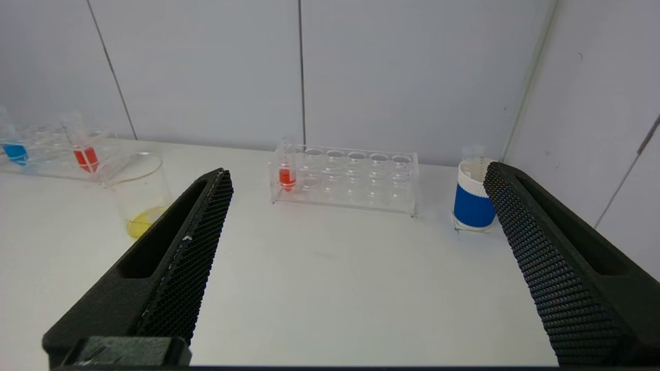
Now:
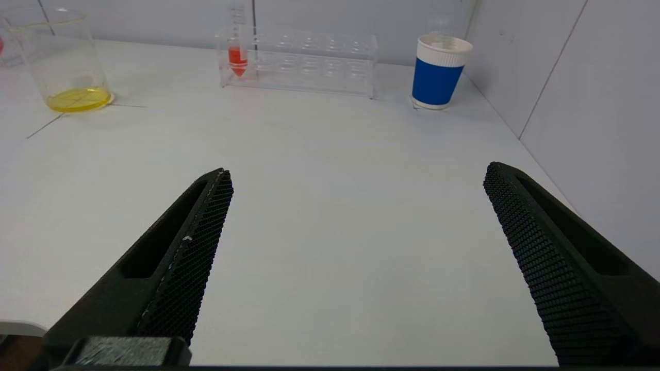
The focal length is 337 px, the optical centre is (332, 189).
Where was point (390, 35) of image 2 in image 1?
[433, 138]
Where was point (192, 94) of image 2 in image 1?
[245, 212]
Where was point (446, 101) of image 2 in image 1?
[487, 223]
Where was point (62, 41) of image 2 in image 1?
[143, 186]
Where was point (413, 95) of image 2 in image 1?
[455, 213]
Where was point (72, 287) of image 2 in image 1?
out of view
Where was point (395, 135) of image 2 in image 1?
[434, 268]
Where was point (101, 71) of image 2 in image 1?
[171, 199]
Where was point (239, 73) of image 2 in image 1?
[288, 189]
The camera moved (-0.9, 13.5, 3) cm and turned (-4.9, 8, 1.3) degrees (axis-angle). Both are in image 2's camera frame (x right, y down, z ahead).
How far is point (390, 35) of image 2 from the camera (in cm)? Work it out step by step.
In image 1: (433, 138)
Lens distortion: small
Corrected for the turn = (433, 138) rotated by (4.9, -8, -1.3) degrees = (383, 108)
Parallax in y = 108 − 35 = 73 px
Pixels from centre = 108 − 189 = -81 px
Depth = (focal length × move down − pixels from centre × move ahead) / parallax = (337 × 13.5 − (-81) × 3) / 73 = (4549.5 − (-243)) / 73 = 4792.5 / 73 = 65.7 cm
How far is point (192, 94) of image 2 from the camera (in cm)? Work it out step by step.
In image 1: (245, 212)
Lens distortion: small
Corrected for the turn = (245, 212) rotated by (4.9, -8, -1.3) degrees = (193, 186)
Parallax in y = 186 − 94 = 92 px
Pixels from centre = 186 − 189 = -3 px
Depth = (focal length × move down − pixels from centre × move ahead) / parallax = (337 × 13.5 − (-3) × 3) / 92 = (4549.5 − (-9)) / 92 = 4558.5 / 92 = 49.5 cm
